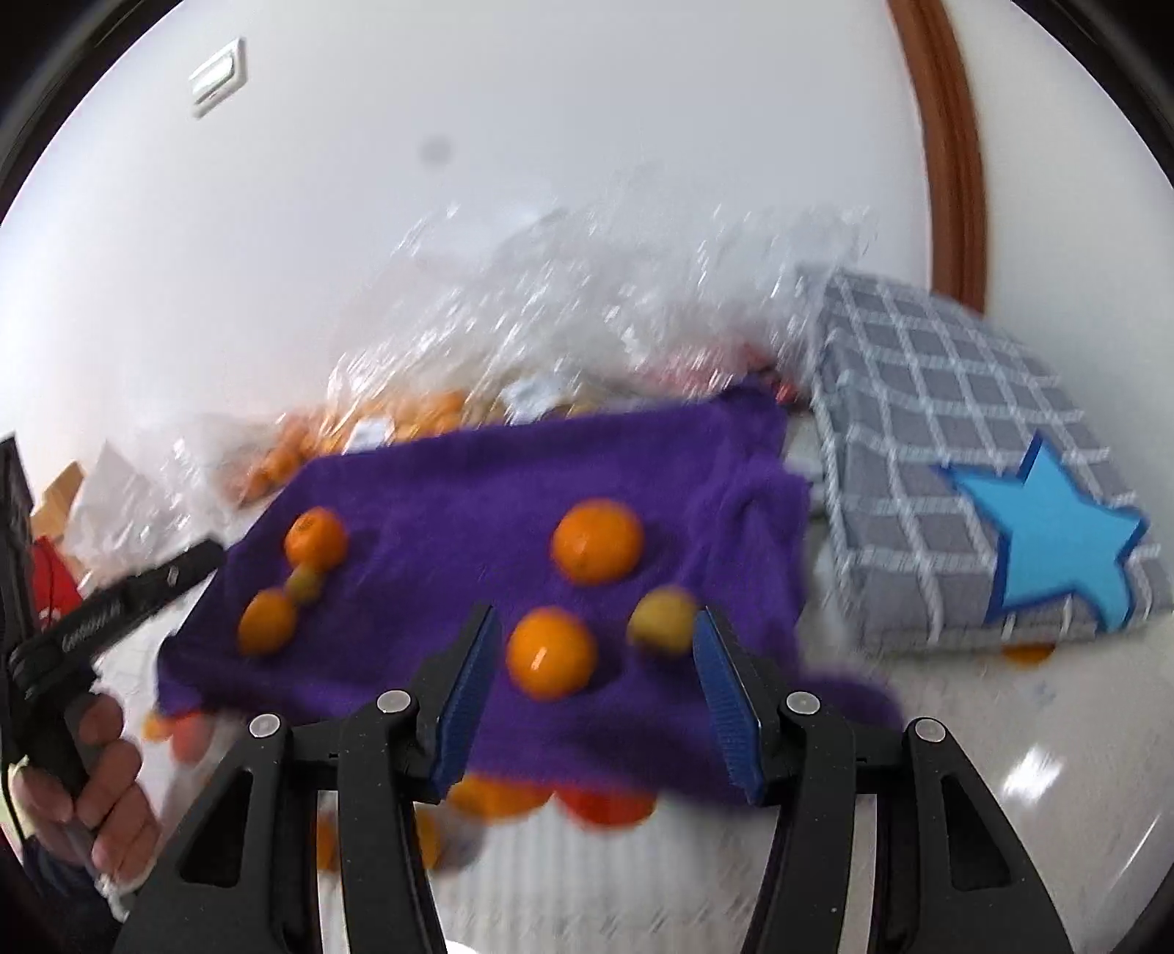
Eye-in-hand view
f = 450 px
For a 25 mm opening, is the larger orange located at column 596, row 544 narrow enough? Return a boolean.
false

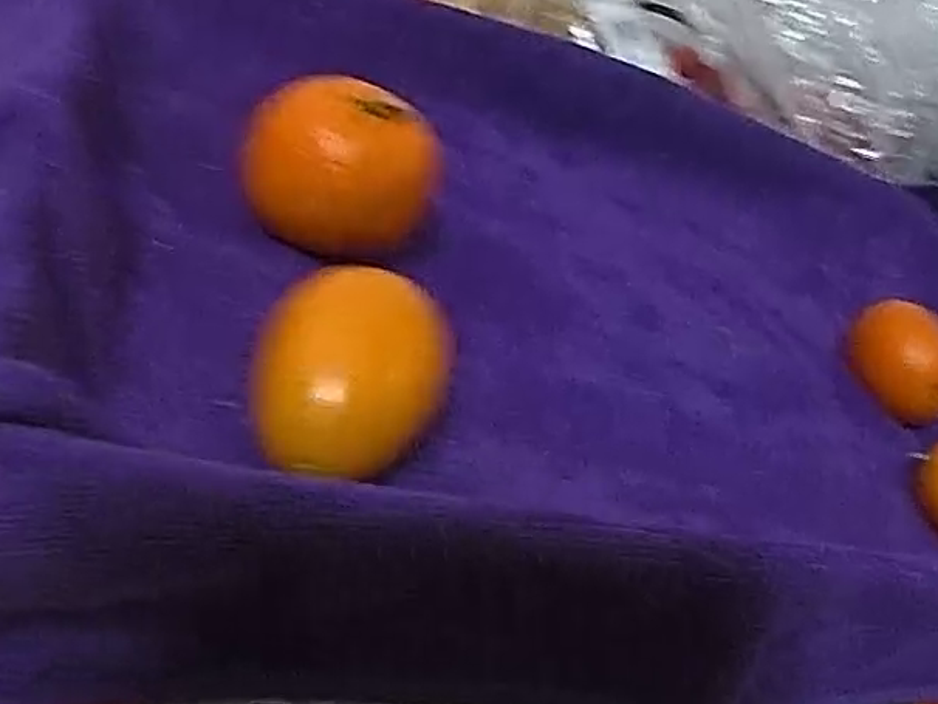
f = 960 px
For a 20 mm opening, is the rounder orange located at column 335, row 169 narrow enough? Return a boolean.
false

